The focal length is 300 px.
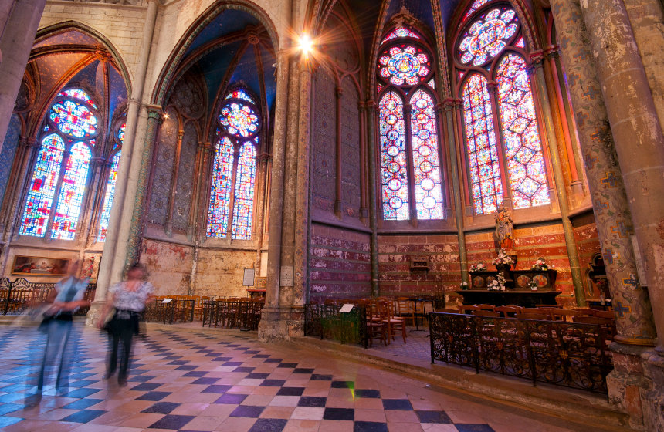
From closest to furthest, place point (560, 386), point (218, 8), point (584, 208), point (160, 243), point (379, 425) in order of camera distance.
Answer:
point (379, 425), point (560, 386), point (584, 208), point (218, 8), point (160, 243)

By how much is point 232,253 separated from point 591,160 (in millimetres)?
16677

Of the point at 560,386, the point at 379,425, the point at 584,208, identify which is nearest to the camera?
the point at 379,425

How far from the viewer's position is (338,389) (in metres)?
3.91

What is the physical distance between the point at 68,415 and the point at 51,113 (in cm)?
2225

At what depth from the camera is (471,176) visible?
1291 centimetres

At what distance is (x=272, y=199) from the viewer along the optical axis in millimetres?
8789

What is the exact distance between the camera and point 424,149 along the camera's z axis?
555 inches

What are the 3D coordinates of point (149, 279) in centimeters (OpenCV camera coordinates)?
(-823, 287, 1349)

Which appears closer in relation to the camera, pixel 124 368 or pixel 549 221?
pixel 124 368

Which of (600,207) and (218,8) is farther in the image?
(218,8)

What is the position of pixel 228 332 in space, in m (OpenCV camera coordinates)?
(-3.10, 3.50, 9.02)

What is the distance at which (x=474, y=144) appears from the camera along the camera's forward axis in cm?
1301

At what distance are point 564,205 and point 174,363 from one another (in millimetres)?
11774

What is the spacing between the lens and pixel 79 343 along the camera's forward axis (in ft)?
23.2

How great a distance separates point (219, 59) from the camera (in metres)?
16.8

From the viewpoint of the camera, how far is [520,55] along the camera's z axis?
39.7 feet

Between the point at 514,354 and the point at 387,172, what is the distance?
11.1 m

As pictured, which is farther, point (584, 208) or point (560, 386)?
point (584, 208)

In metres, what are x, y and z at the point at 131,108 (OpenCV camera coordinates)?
(-8.22, -4.42, 12.29)

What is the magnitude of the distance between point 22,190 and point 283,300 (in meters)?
18.3

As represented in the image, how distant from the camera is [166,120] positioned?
1548 cm

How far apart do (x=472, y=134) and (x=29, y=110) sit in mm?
23790
